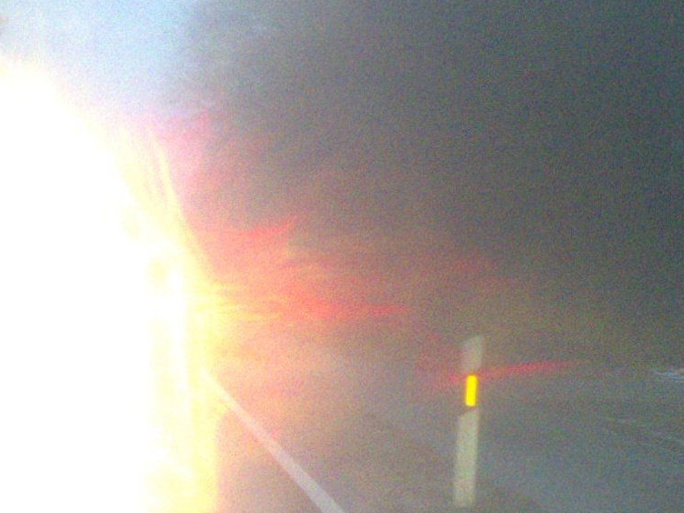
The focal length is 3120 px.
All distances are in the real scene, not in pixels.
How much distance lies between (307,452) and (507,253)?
4.16 m

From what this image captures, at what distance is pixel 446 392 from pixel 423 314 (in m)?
0.49

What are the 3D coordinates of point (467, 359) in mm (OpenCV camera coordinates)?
(771, 629, 19240)

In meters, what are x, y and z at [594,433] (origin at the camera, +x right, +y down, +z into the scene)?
(1.55, 1.08, 19.26)

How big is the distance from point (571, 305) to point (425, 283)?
91 centimetres

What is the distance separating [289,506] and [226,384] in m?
1.01

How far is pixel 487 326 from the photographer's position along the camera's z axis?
760 inches

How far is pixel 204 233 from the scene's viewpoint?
23.1 metres

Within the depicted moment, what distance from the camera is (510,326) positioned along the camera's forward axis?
19.3 metres

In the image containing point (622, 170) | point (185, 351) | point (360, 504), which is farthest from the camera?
point (622, 170)

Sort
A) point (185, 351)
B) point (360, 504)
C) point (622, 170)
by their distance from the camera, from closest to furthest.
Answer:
point (360, 504)
point (185, 351)
point (622, 170)

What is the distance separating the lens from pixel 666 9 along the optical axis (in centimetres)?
5433

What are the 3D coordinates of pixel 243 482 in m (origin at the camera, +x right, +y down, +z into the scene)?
(-0.72, 1.66, 22.97)

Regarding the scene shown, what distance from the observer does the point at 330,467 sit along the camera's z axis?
906 inches

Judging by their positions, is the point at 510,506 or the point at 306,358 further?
the point at 306,358

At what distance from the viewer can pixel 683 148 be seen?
178 ft

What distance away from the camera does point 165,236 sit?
23040mm

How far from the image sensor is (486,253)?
63.9ft

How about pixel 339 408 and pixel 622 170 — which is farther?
pixel 622 170

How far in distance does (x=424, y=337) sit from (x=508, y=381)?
59cm

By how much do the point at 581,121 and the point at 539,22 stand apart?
6.83 feet

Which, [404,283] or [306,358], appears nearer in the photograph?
[404,283]

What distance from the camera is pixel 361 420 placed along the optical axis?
63.8 feet
